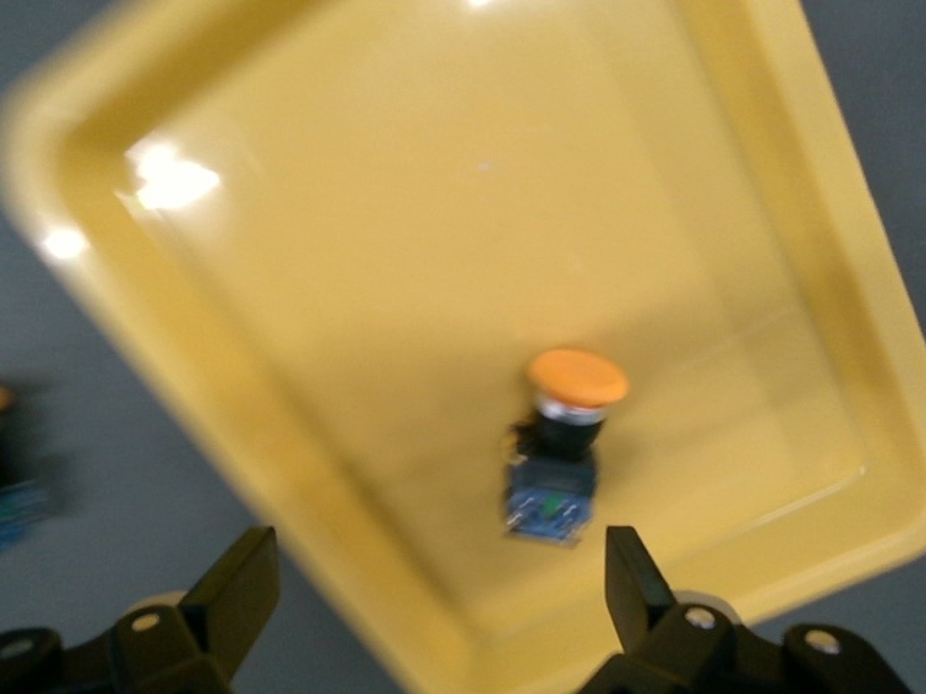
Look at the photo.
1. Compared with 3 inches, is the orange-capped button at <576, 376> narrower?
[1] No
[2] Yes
[2] Yes
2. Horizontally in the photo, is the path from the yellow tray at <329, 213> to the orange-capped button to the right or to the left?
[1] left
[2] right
[2] right
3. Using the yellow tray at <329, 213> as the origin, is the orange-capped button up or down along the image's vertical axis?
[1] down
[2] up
[1] down
